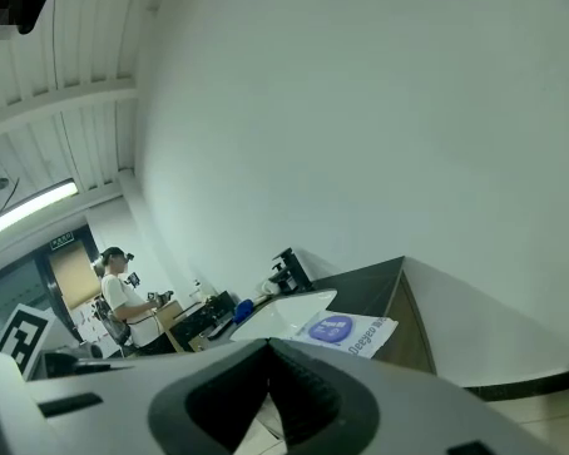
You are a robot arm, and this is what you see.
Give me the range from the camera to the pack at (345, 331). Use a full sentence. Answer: The z-distance from the camera to the pack at (345, 331) is 0.312 metres.
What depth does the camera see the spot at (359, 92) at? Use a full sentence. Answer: The range from the camera to the spot at (359, 92) is 0.465 metres.
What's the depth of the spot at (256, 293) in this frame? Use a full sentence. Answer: Seen from the camera, the spot at (256, 293) lies at a depth of 0.995 metres.
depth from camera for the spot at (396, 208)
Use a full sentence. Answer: The range from the camera to the spot at (396, 208) is 0.517 metres.
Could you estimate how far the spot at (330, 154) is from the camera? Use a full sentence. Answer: The photo places the spot at (330, 154) at a depth of 0.589 metres.
